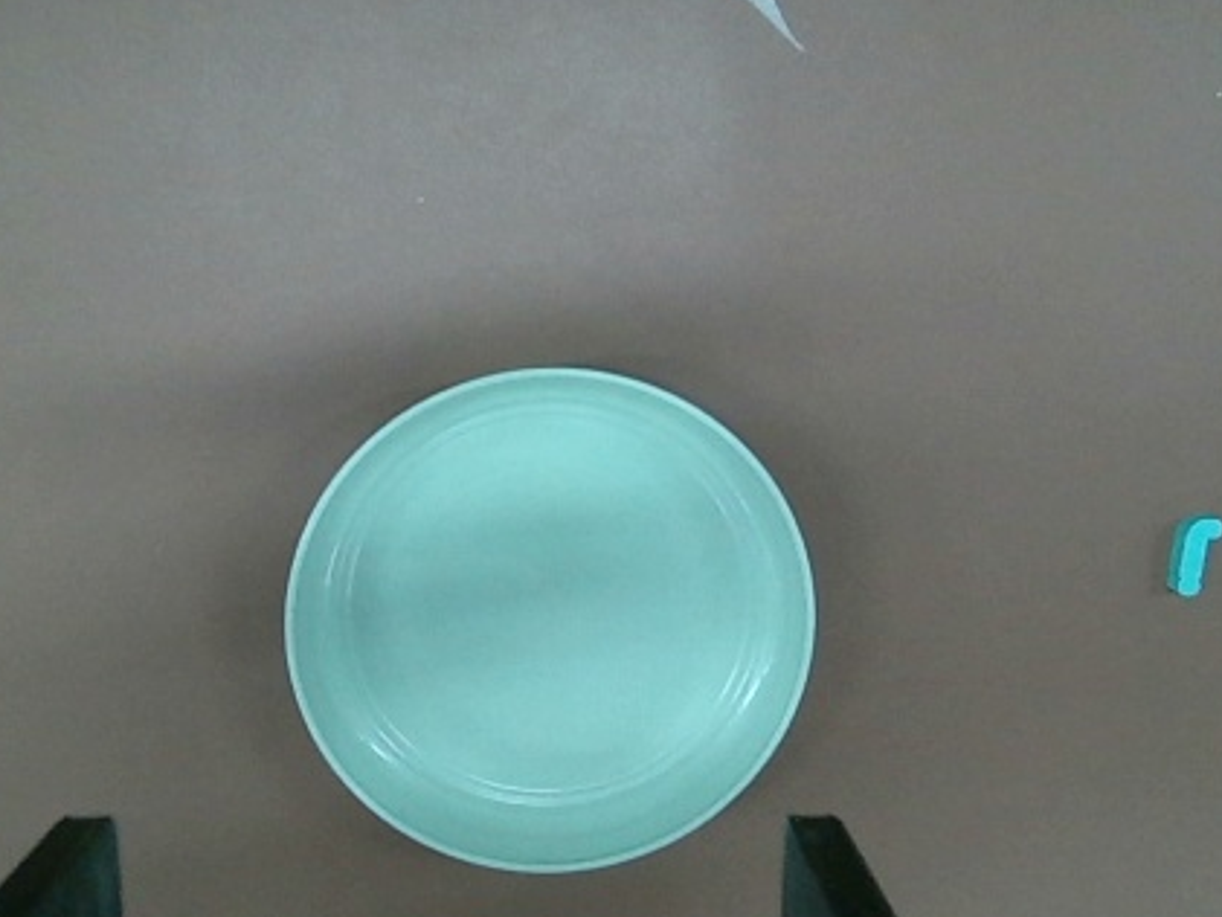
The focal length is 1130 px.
How far does the round mint-green plate at <552, 599> lie from the point of view of this shot? In centimeters, please.
44.1 cm
Hey, how wide's the round mint-green plate at <552, 599>? In centimeters, please.
19.7 cm
